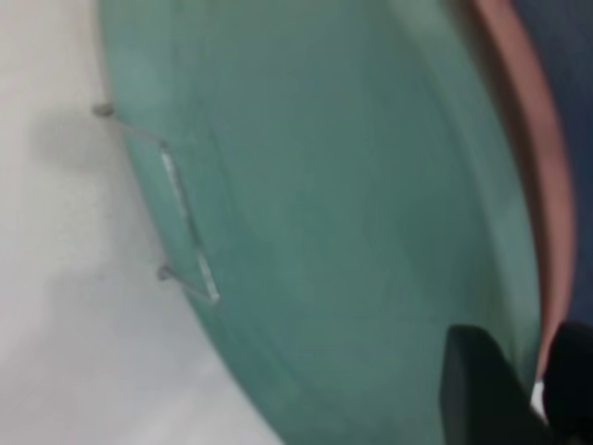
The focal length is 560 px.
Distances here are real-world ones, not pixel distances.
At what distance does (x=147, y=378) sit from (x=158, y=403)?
0.055 feet

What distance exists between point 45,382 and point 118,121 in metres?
0.14

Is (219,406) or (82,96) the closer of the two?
(82,96)

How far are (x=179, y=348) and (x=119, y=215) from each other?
0.08 metres

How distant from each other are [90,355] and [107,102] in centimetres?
13.3

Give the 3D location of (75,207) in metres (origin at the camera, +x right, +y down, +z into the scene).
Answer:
(-0.110, -0.010, 0.289)

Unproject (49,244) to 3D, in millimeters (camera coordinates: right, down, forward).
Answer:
(-122, 9, 286)

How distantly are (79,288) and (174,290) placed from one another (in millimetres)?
50

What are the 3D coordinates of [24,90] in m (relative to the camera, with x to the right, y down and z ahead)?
(-0.128, -0.066, 0.272)

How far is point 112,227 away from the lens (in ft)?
0.98

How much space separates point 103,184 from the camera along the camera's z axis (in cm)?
29.3

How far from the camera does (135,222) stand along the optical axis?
11.89 inches

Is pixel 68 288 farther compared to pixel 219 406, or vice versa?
pixel 219 406

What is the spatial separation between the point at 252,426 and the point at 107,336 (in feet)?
0.35

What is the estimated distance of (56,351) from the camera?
11.56 inches

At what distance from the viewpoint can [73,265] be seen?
29.2 cm

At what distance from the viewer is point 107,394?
1.008ft

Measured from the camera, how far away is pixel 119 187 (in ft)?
0.97

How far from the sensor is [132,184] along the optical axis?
299 mm

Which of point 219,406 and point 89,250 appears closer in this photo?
point 89,250

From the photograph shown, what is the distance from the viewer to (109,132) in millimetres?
291
